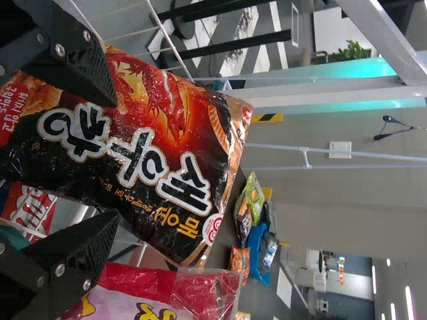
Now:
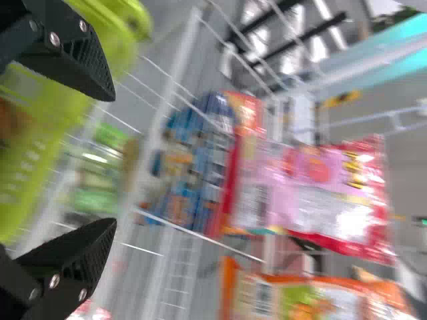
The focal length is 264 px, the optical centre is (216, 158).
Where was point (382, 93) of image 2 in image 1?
[302, 124]
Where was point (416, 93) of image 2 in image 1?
[330, 133]
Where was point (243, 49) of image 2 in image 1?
[182, 33]
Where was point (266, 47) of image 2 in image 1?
[209, 41]
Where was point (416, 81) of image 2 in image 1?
[332, 122]
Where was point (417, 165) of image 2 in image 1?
[313, 205]
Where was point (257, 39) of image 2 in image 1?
[201, 29]
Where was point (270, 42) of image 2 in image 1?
[215, 37]
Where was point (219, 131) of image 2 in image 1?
out of view
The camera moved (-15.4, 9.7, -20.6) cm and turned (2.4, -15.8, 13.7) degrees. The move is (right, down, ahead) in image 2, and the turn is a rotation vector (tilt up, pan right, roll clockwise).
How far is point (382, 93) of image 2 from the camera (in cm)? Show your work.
Match in image 1: (302, 124)
Lens distortion: small
Corrected for the turn = (302, 124) rotated by (-2.4, 15.8, -13.7) degrees = (380, 100)
Parallax in y = 100 − 93 = 7 px, too small to triangulate
Estimated depth ≈ 176.2 cm
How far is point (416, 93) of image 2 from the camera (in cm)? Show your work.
Match in image 1: (330, 133)
Lens distortion: small
Corrected for the turn = (330, 133) rotated by (-2.4, 15.8, -13.7) degrees = (419, 100)
Parallax in y = 100 − 93 = 7 px, too small to triangulate
Estimated depth ≈ 158.9 cm
